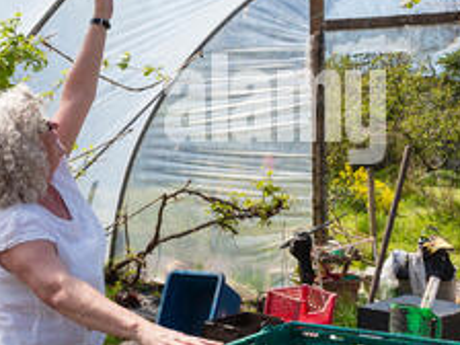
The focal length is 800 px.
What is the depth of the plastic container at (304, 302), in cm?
419.1
